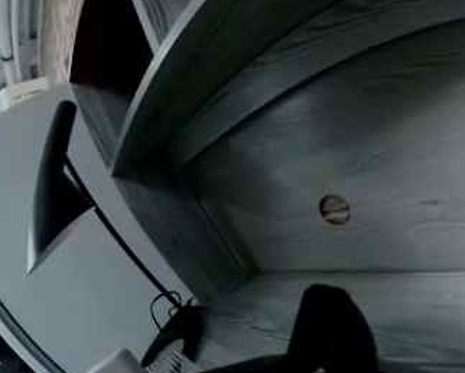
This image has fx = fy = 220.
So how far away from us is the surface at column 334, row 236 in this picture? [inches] approximately 11.8 inches
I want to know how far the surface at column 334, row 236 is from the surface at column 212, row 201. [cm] approximately 27.4 centimetres
